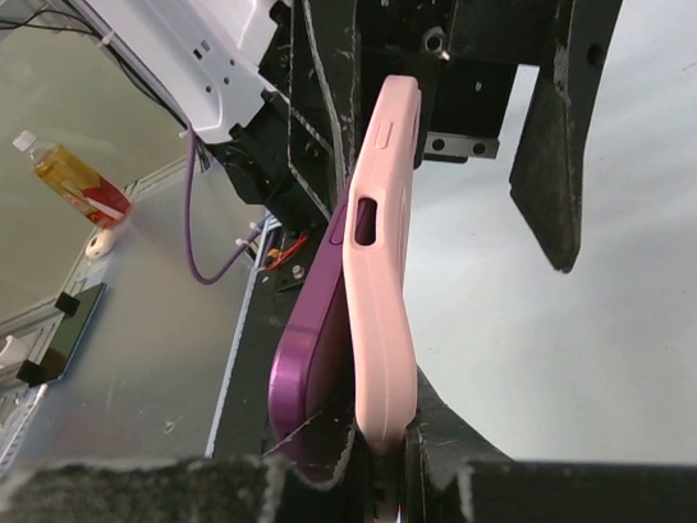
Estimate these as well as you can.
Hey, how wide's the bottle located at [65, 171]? 6.7cm
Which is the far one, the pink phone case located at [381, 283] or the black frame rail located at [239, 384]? the black frame rail
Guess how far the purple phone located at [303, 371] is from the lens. 10.2cm
